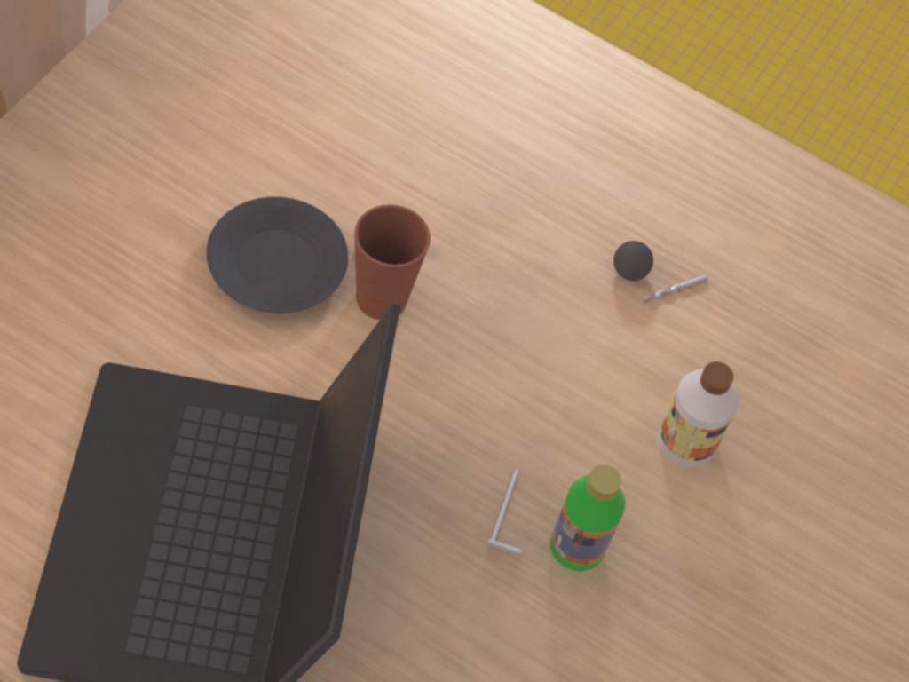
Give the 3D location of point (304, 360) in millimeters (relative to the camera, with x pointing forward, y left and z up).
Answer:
(1899, 152, -20)

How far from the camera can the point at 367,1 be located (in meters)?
2.167

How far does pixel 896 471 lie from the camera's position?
1.919 meters

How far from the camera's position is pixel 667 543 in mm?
1840

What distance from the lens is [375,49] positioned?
2.130m

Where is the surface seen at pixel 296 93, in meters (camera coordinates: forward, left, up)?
(2.081, 0.176, 0.274)

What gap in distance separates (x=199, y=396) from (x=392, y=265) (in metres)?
0.230

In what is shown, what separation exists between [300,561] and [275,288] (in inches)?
13.58

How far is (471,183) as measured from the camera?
6.712ft

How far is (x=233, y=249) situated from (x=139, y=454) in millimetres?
261

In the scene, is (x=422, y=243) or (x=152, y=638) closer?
(x=152, y=638)

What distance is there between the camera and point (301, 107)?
81.55 inches

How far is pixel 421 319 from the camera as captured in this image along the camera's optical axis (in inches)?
76.51

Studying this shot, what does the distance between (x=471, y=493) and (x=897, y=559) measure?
429 mm

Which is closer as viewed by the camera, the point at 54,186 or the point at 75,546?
the point at 75,546

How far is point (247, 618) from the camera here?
1.728 metres

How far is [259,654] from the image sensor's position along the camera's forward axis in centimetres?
171.2

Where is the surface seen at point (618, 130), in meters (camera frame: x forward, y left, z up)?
(2.112, -0.184, 0.237)

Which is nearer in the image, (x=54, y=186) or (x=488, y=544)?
(x=488, y=544)

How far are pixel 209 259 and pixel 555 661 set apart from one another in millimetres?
543

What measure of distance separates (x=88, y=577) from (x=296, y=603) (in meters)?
0.208
